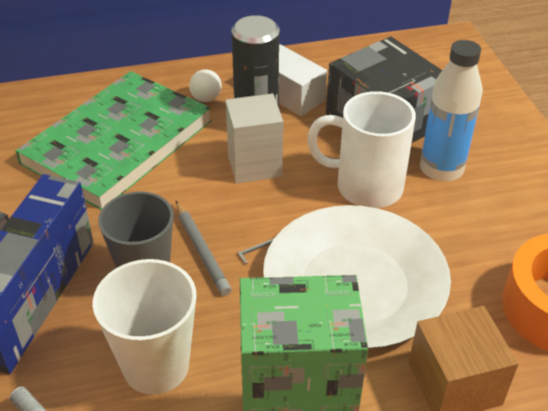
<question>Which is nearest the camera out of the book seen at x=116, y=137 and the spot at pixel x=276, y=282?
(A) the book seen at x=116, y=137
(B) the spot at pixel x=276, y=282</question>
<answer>(B) the spot at pixel x=276, y=282</answer>
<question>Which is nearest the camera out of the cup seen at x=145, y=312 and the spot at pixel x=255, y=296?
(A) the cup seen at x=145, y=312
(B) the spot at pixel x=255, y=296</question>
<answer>(B) the spot at pixel x=255, y=296</answer>
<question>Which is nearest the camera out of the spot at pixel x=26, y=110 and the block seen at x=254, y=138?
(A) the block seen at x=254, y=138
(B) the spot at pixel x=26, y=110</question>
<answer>(A) the block seen at x=254, y=138</answer>
